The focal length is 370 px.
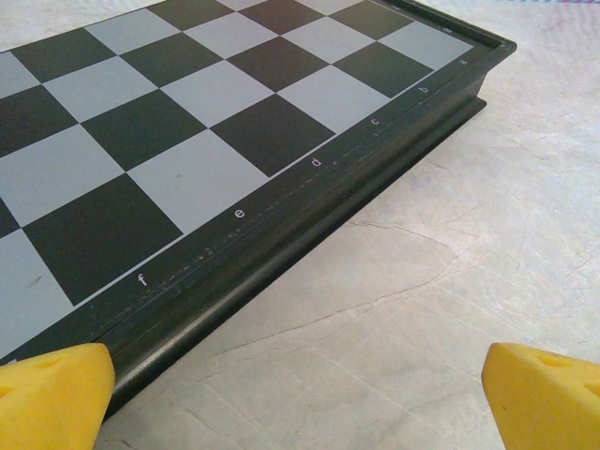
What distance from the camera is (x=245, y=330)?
0.15 m

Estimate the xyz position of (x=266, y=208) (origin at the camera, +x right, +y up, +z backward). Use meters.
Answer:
(-0.010, 0.006, -0.136)

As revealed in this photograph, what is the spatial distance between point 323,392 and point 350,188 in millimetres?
88

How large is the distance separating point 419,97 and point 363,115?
0.113 feet

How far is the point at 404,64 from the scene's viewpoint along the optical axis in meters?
0.20

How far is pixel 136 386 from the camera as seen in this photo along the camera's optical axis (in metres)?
0.13

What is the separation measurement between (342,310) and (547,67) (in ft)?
0.88

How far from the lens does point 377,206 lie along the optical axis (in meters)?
0.19

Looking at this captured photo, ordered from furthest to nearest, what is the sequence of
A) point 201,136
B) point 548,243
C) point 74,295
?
point 548,243 → point 201,136 → point 74,295

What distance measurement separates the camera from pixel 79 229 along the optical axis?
127mm

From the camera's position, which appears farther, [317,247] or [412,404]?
[317,247]

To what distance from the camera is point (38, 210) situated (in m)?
0.13

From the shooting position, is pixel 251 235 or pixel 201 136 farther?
pixel 201 136

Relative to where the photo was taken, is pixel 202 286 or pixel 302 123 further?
pixel 302 123

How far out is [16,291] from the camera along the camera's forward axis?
112mm

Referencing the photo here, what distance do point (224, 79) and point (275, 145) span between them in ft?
0.18

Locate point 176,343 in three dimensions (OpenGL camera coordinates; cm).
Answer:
(-4.4, -4.4, -13.8)

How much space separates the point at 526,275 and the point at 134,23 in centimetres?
25.1

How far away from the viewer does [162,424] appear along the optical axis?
128mm

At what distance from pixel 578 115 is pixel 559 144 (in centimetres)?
4.1

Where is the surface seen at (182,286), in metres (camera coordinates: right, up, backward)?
(-0.036, -0.019, -0.118)

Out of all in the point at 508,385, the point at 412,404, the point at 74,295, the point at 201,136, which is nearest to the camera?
the point at 508,385

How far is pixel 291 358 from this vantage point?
144 mm
